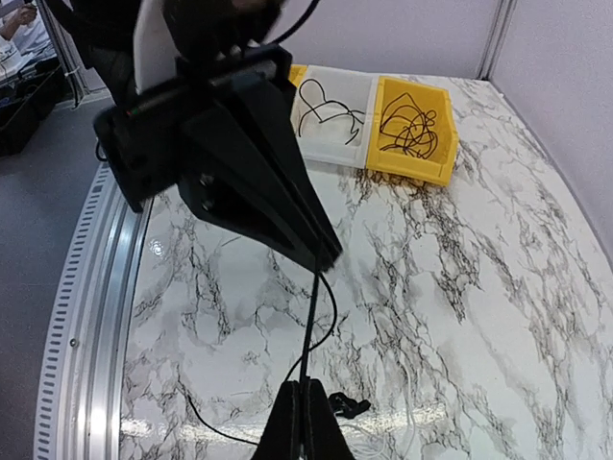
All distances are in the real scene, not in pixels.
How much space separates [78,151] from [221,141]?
580mm

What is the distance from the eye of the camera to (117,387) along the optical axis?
29.5cm

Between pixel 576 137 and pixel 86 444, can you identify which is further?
pixel 576 137

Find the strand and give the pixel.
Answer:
[311, 326]

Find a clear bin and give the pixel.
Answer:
[359,95]

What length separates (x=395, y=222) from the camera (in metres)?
0.424

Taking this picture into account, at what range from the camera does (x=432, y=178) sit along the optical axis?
0.429 metres

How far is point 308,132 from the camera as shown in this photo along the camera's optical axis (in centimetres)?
52.8

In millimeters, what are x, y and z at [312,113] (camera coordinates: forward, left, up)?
(557, -11, 203)

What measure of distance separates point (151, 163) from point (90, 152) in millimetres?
527

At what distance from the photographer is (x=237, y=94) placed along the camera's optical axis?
12.7cm

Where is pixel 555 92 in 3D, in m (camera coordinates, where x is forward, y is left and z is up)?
(0.487, -0.494, 0.269)

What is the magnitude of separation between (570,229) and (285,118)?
1.727ft

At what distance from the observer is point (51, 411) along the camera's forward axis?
267mm

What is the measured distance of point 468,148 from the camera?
518 millimetres

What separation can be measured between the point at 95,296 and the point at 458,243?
47.5 cm

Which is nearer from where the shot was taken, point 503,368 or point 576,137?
point 503,368

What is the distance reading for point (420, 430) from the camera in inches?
10.90
